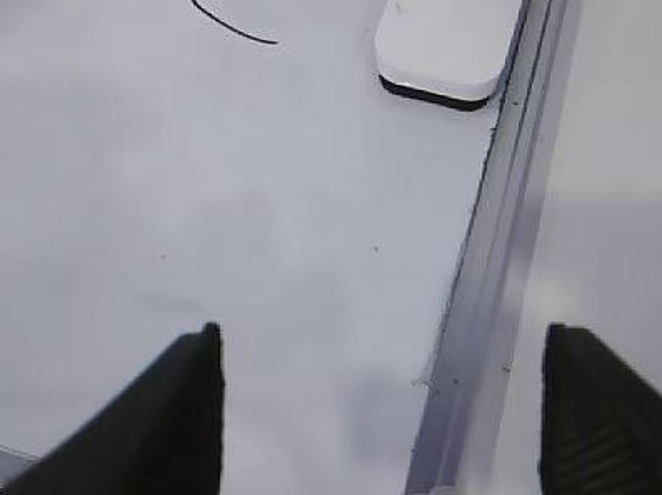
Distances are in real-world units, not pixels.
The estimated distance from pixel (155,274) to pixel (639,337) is 195 mm.
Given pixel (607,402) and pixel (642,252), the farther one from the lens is pixel (642,252).
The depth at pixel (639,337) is 323 mm.
